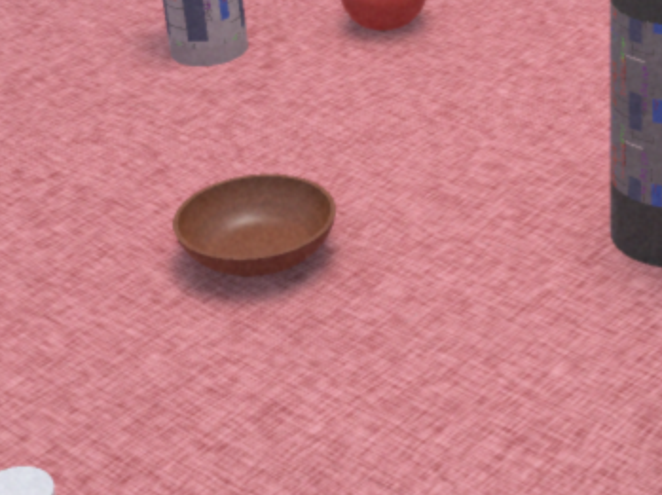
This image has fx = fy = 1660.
Tell me the distance from the camera to the point at (243, 40). Give it in cm.
121.6
In three-dimensional space, how far apart are the point at (386, 156) and the point at (202, 21) (cm)?
20.2
How much distance separates the camera from the point at (219, 262) (cm)?
93.5
